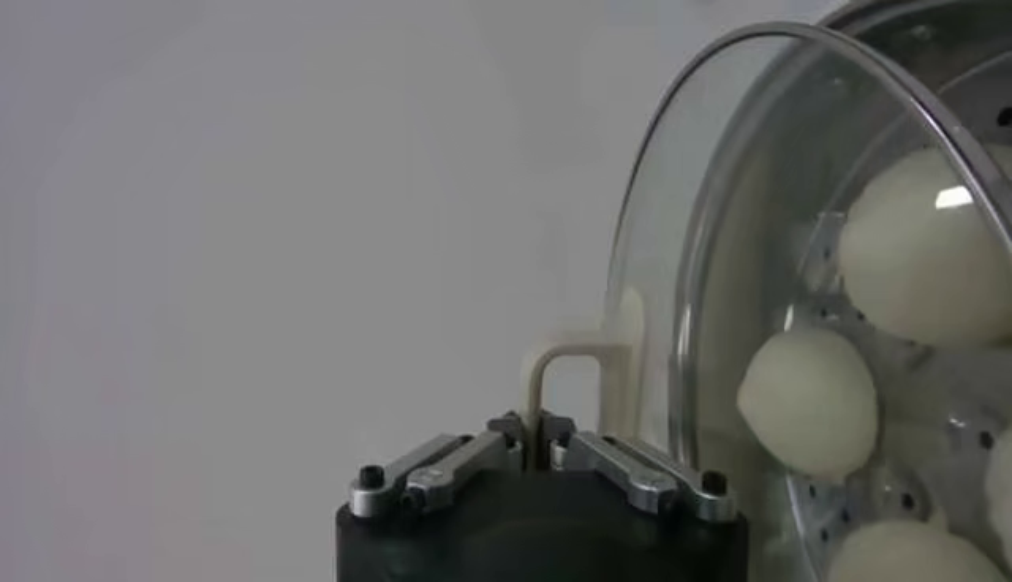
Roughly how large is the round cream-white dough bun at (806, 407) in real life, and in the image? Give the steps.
Actual span ≈ 6.3 cm
Edges: (760, 439), (866, 368)
Span in the image = √((866 − 760)² + (439 − 368)²) = 128 px
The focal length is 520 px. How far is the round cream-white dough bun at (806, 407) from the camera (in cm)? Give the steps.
Distance from the camera = focal length × actual span ÷ span in the image = 520 × 6.3 ÷ 128 = 25.6 cm
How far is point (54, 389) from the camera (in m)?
0.516
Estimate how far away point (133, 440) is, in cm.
51.9
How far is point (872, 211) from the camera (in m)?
0.215
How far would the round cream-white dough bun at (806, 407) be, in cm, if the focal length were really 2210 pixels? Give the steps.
Distance from the camera = focal length × actual span ÷ span in the image = 2210 × 6.3 ÷ 128 = 108.8 cm
